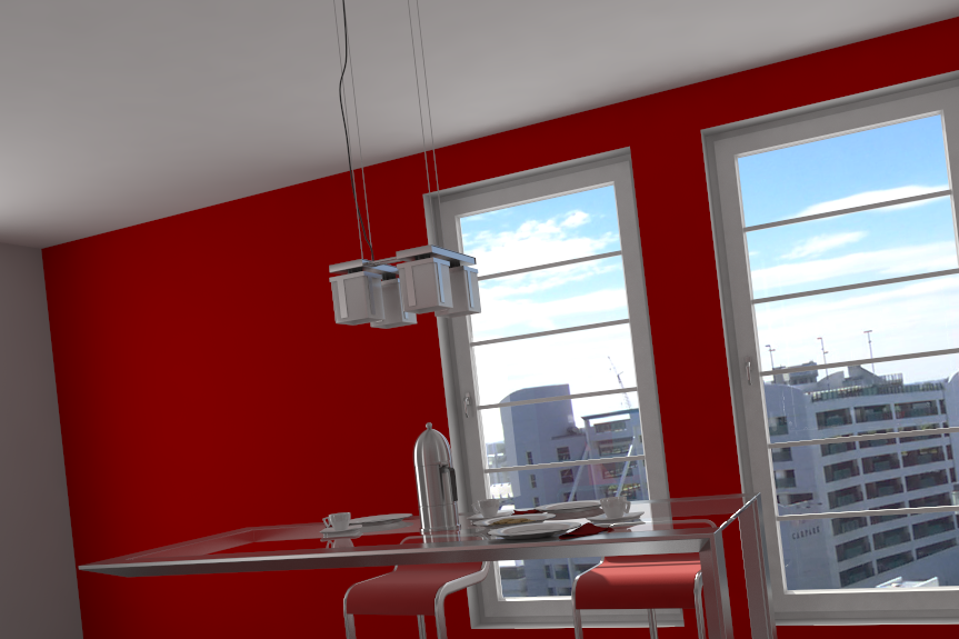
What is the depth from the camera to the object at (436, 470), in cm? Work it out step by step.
Edges: (429, 422), (441, 530)
Real size across the view ≈ 29.0 cm
Size in pixels = sqrt((441 - 429)^2 + (530 - 422)^2) = 109 px
Focal length ≈ 990 px
Depth = focal length * real size / size in pixels = 990 * 29.0 / 109 = 263.4 cm
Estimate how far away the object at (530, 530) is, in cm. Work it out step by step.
Edges: (488, 534), (582, 524)
Real size across the view ≈ 21.6 cm
Size in pixels = sqrt((582 - 488)^2 + (534 - 524)^2) = 95 px
Depth = focal length * real size / size in pixels = 990 * 21.6 / 95 = 225.1 cm
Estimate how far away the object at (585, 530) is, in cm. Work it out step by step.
Edges: (559, 537), (613, 528)
Real size across the view ≈ 12.1 cm
Size in pixels = sqrt((613 - 559)^2 + (537 - 528)^2) = 55 px
Depth = focal length * real size / size in pixels = 990 * 12.1 / 55 = 217.8 cm
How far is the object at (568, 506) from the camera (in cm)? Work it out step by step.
Edges: (535, 508), (601, 508)
Real size across the view ≈ 18.7 cm
Size in pixels = 601 - 535 = 66 px
Depth = focal length * real size / size in pixels = 990 * 18.7 / 66 = 280.5 cm
